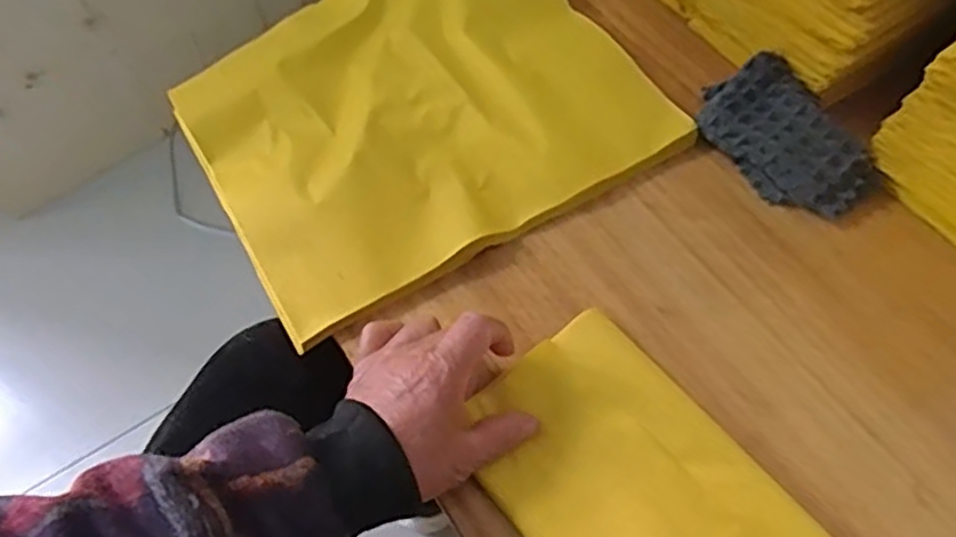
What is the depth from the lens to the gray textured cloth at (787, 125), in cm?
48.7
